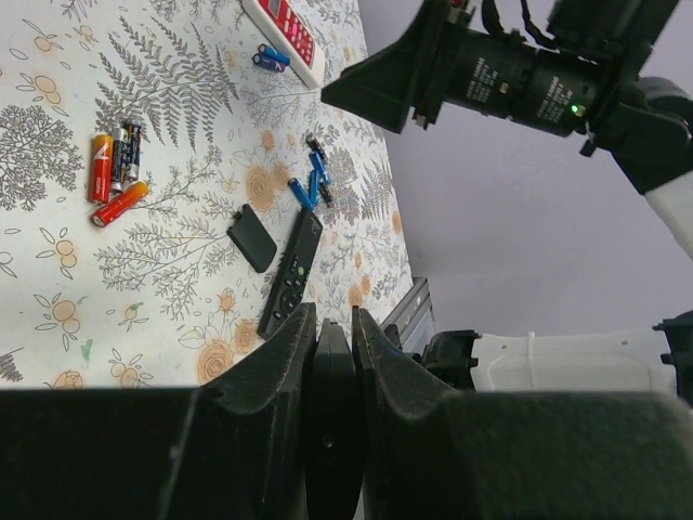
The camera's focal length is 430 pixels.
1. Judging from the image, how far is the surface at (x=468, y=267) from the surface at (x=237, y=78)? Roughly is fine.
0.54 m
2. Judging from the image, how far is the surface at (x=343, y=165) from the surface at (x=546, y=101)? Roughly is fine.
0.30 m
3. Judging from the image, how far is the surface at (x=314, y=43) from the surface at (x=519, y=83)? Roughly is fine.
0.28 m
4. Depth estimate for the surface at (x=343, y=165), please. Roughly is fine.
0.58 m
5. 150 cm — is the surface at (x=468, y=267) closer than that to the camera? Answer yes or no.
yes
